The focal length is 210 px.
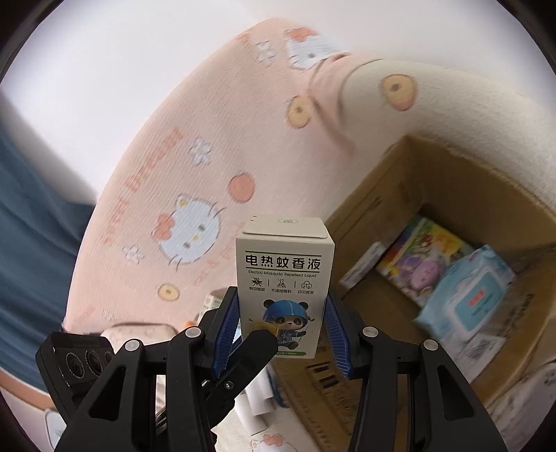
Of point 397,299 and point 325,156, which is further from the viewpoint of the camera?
point 325,156

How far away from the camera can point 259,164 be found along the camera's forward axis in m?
0.464

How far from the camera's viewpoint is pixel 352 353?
6.7cm

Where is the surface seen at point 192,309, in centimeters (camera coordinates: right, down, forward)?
(-22.3, 19.4, 50.7)

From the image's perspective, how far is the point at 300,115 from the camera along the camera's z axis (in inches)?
16.61

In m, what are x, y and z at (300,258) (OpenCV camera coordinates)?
(0.011, 0.011, 0.102)

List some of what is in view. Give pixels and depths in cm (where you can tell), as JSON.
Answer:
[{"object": "colourful picture pack", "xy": [424, 257]}, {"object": "open cardboard box", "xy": [452, 181], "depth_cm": 20.1}]

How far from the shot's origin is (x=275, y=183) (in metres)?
0.485

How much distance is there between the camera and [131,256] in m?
0.416

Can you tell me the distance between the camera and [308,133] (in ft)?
1.484

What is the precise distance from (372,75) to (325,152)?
10.21 inches

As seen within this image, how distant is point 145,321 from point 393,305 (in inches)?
23.82

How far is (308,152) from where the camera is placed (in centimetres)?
46.9

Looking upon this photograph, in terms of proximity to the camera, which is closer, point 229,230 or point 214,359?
point 214,359

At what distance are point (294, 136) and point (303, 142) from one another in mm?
26

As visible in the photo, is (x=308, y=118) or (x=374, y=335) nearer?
(x=374, y=335)

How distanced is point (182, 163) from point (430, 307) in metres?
0.505

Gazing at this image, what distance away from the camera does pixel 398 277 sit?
0.309 metres
